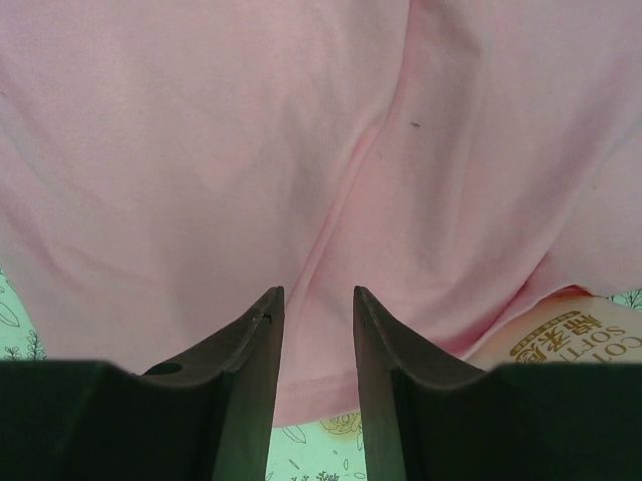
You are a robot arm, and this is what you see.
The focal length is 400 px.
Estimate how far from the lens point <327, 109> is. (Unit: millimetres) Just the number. 199
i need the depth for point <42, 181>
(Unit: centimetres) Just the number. 19.4
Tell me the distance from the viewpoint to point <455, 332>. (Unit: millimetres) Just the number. 211
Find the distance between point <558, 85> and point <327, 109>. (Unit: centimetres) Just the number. 12.3
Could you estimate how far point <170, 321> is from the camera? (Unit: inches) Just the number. 8.3
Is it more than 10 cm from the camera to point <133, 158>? yes
